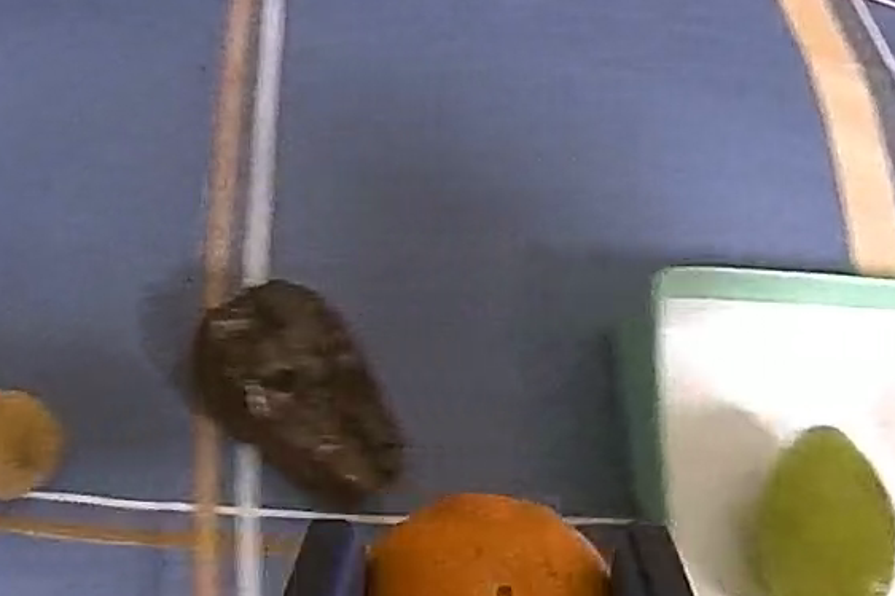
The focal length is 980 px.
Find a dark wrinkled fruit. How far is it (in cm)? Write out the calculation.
Location: (287, 380)
Edge pixels: (237, 295), (347, 502)
Span in the image = √((347 - 237)² + (502 - 295)²) = 234 px
Physical span ≈ 5.3 cm
Distance from the camera = focal length × physical span / span in the image = 980 × 5.3 / 234 = 22.2 cm
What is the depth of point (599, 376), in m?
0.265
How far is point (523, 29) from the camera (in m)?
0.315
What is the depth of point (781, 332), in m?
0.287
